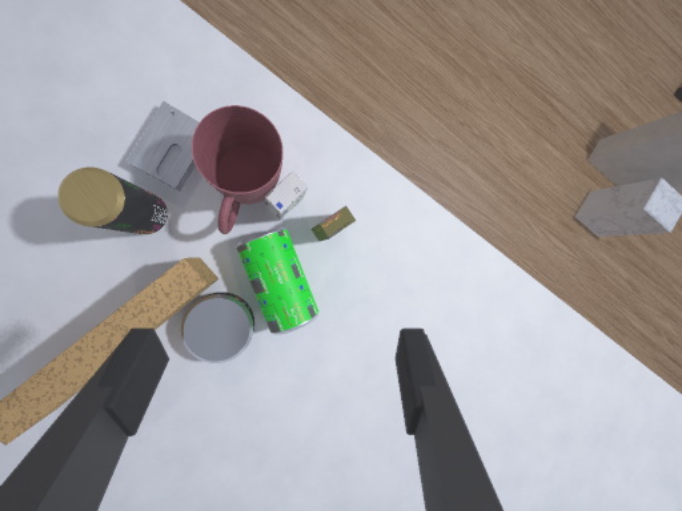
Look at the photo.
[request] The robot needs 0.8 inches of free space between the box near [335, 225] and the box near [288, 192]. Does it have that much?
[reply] Yes
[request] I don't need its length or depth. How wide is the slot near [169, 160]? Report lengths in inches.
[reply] 0.6 inches
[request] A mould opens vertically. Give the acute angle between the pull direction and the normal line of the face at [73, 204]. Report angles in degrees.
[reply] 0°
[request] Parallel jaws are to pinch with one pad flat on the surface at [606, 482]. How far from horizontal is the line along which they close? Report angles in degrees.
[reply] 90°
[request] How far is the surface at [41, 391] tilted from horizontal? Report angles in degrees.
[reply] 0°
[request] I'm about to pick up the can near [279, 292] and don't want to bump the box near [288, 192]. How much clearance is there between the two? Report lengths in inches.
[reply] 0.4 inches
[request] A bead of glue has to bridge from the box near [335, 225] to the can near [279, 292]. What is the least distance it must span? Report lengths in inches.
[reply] 1.3 inches
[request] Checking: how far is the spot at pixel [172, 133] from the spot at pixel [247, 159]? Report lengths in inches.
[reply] 3.6 inches
